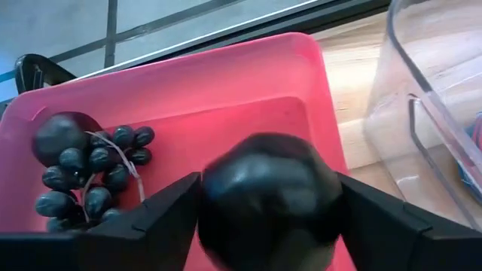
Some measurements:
Question: Camera's-eye view: which sideways move, left or right, would carry the gripper clear of the dark round fruit at (123, 135)? Return JSON.
Answer: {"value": "right"}

Question: Suppose the dark round fruit at (123, 135) gets bumped leftward in the photo. Does that move it toward the centre? Return JSON.
Answer: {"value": "no"}

